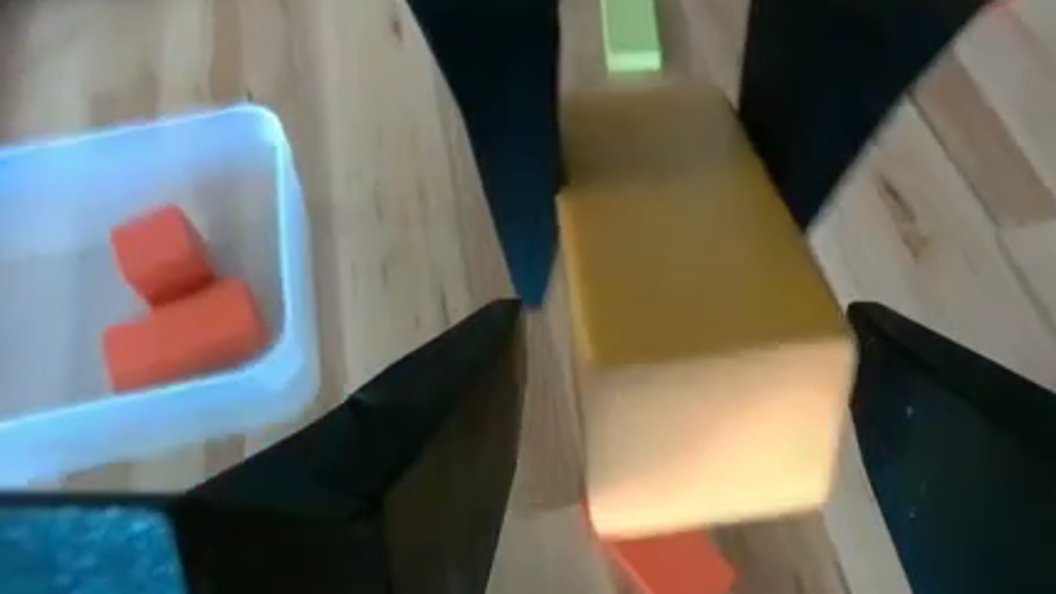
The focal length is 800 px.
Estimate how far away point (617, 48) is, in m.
0.450
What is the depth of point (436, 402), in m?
0.074
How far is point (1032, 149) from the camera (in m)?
0.428
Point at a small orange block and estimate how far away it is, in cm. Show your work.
Position in the image: (161, 256)
Edge pixels: (146, 217), (177, 295)
Size in pixels = √((177 - 146)² + (295 - 217)²) = 84 px
Actual size ≈ 3.7 cm
Depth = focal length · actual size / size in pixels = 800 · 3.7 / 84 = 35.2 cm
